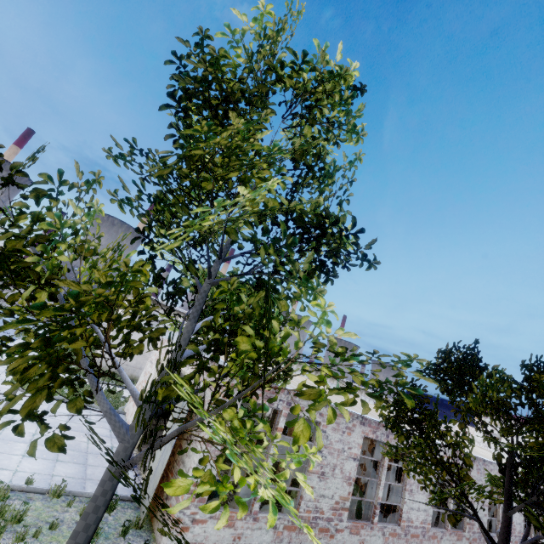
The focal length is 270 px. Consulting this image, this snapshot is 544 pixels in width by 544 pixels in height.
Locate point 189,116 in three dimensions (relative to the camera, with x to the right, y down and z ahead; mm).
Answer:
(-1403, -2627, 4605)

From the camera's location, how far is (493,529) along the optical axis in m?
17.1

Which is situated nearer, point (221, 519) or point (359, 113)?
point (221, 519)

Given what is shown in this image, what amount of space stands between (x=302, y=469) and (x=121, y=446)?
19.4 m

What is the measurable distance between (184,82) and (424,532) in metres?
19.8

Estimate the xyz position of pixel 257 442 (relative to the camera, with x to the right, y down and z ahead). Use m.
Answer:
(-1.11, 13.53, 21.59)

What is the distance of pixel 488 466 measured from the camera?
17078 millimetres

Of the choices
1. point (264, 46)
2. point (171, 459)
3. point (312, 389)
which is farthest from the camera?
point (171, 459)

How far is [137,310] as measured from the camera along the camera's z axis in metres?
3.37

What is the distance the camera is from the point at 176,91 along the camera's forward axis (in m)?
4.85

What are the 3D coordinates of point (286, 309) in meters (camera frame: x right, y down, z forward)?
(0.23, 0.62, 4.49)

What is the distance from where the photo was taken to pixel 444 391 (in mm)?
9117

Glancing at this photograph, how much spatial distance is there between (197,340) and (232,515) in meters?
6.92

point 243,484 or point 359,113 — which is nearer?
point 243,484

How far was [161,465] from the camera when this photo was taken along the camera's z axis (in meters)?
8.66

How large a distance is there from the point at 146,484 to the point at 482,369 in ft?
31.3

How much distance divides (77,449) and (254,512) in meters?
7.64

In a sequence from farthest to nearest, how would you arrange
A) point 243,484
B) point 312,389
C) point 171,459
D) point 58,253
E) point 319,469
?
point 319,469
point 171,459
point 58,253
point 243,484
point 312,389

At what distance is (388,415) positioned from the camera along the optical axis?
7.57 meters

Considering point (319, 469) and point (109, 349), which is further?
point (319, 469)

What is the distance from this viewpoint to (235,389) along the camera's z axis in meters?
8.84

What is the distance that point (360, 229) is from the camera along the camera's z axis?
12.9 ft

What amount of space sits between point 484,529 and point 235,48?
12333 millimetres
